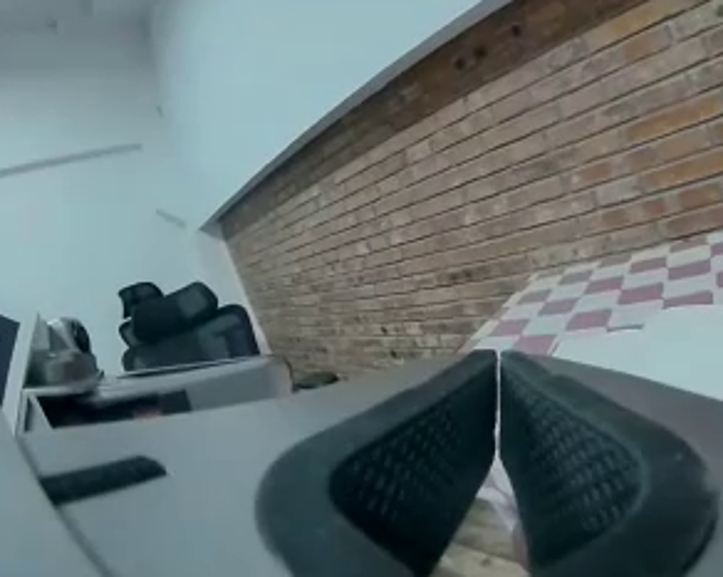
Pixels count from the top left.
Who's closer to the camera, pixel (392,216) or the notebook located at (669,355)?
That would be the notebook located at (669,355).
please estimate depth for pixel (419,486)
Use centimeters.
Around 8.8 cm.
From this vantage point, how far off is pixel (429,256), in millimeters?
About 1236 mm from the camera.
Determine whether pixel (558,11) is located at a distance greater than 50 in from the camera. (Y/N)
N
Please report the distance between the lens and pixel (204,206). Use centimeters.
Depth: 243.0 cm.
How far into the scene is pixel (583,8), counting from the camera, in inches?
It's 21.4 in away.
